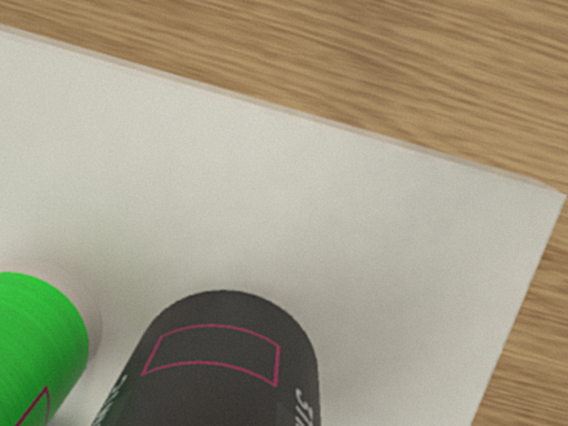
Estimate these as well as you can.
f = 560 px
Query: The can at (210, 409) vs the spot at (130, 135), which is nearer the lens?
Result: The can at (210, 409).
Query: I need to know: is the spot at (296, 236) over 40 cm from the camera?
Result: No.
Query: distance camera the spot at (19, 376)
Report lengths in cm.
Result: 16.8 cm.
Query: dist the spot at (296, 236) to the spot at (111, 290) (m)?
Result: 0.077 m.
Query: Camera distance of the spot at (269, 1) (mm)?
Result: 806 mm.
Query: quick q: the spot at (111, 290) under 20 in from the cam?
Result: Yes.
